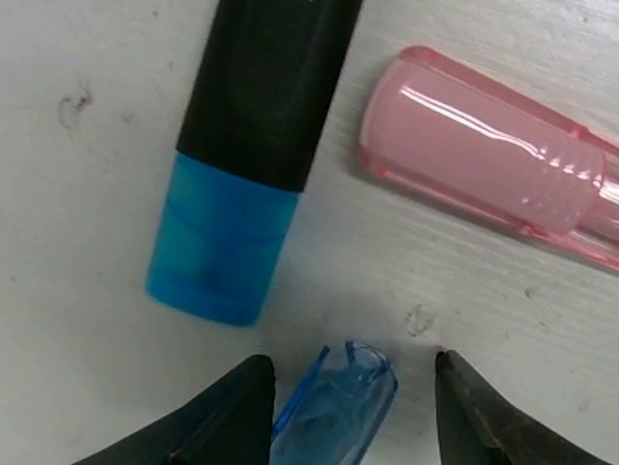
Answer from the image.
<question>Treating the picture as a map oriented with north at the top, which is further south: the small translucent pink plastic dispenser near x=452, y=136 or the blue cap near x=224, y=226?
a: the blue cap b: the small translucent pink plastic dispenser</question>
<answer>a: the blue cap</answer>
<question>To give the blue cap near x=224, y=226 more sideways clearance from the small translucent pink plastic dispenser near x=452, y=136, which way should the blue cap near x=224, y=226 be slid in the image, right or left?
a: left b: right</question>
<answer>a: left</answer>
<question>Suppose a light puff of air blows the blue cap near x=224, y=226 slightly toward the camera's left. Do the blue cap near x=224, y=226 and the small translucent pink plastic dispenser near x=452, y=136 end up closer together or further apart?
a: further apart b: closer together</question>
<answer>a: further apart</answer>
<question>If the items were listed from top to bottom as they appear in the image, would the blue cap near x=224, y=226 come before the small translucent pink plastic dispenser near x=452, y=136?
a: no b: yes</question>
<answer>a: no</answer>
